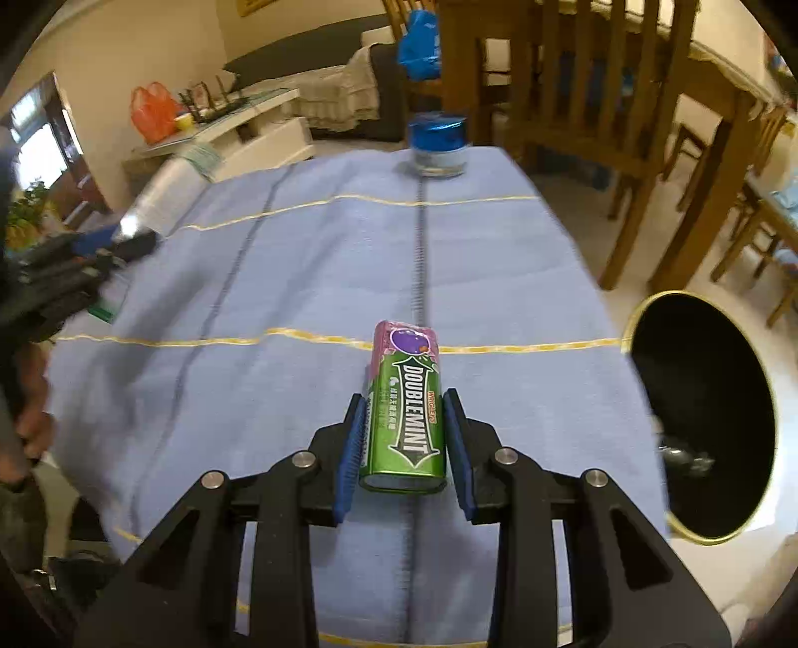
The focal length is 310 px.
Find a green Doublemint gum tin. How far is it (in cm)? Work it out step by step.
Pixel: (407, 408)
Edge pixels: (367, 405), (442, 410)
Size in the image = sqrt((442 - 367)^2 + (410 - 405)^2) = 75 px
True size: about 2.8 cm
Depth = focal length * true size / size in the image = 310 * 2.8 / 75 = 11.6 cm
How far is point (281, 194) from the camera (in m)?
0.31
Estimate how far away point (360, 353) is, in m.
0.18
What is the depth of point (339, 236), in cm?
24.5
